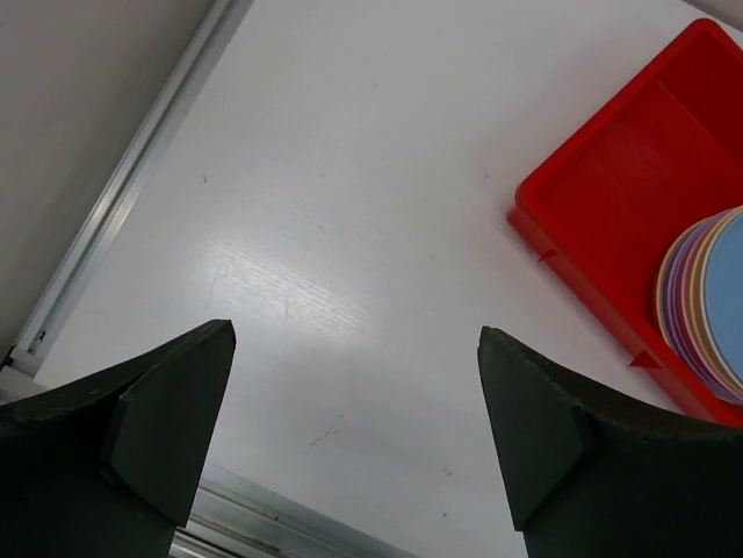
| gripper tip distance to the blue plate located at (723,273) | 43 cm. |
